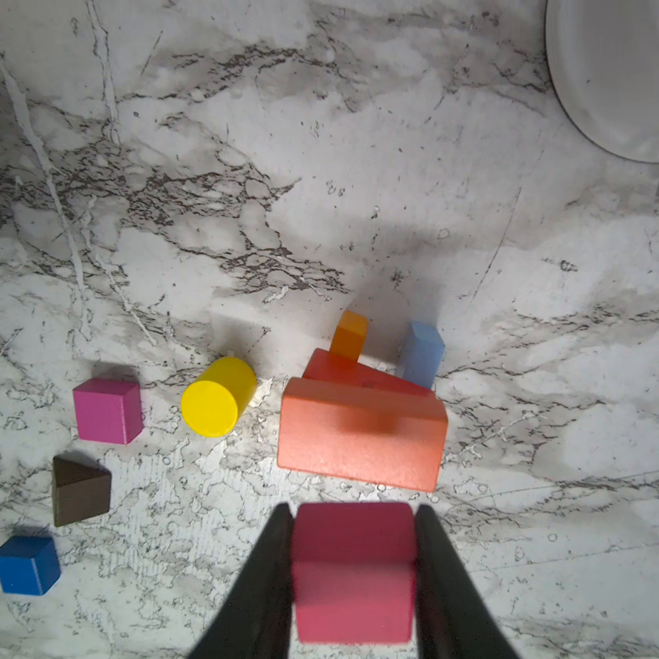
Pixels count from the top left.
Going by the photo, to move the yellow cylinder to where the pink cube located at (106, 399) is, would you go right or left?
left

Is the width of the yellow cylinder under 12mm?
no

